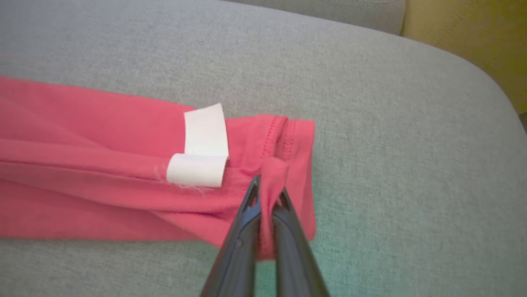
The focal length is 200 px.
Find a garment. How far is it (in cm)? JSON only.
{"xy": [90, 140], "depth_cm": 12.8}
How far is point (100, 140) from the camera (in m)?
0.13
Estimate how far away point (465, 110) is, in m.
0.20
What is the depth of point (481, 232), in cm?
15.1
